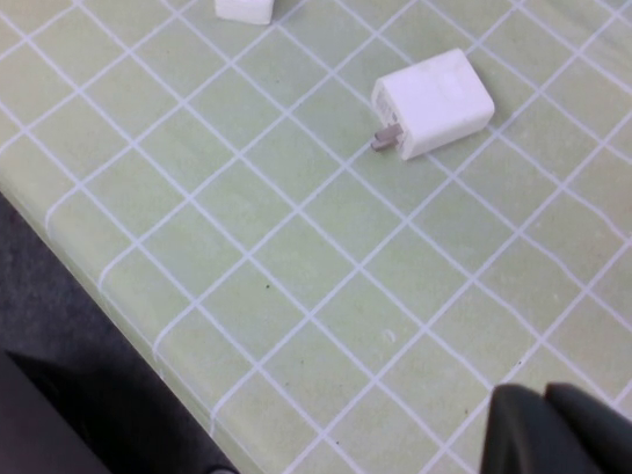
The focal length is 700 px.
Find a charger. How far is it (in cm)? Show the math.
Pixel: (435, 103)
Endpoints: (410, 66), (441, 145)
Size in the image = √((441 − 410)² + (145 − 66)²) = 85 px
Real size ≈ 4.8 cm
Distance = focal length × real size ÷ size in the image = 700 × 4.8 ÷ 85 = 39.5 cm
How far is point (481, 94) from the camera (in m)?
0.389
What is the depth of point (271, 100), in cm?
41.8
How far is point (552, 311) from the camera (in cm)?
38.0
